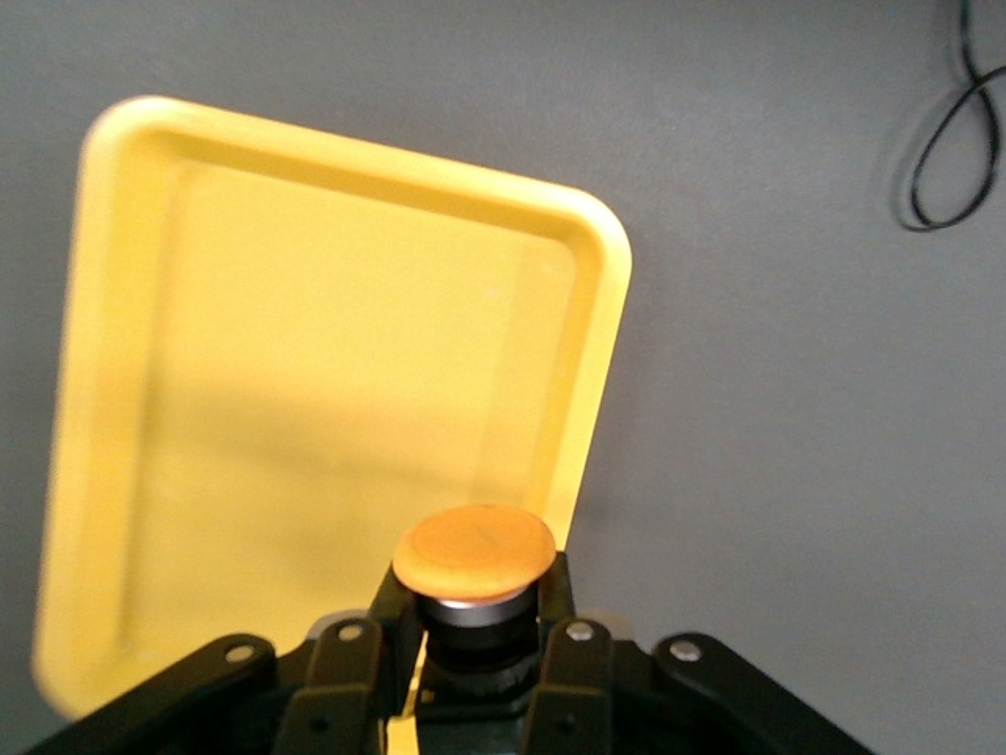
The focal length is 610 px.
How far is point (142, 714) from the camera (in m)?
0.09
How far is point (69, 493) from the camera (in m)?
0.31
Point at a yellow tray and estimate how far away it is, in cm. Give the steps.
Position in the image: (334, 338)
Opposite edges: (59, 400), (584, 454)
Apparent span = sqrt((584 - 59)^2 + (454 - 400)^2) = 528 px
True span: about 26.6 cm
Distance = focal length * true span / apparent span = 610 * 26.6 / 528 = 30.7 cm
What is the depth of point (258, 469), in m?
0.34
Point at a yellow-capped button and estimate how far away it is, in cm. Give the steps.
Position in the image: (473, 554)
Opposite edges: (395, 553), (554, 553)
Apparent span = 554 - 395 = 159 px
True span: about 3.8 cm
Distance = focal length * true span / apparent span = 610 * 3.8 / 159 = 14.6 cm
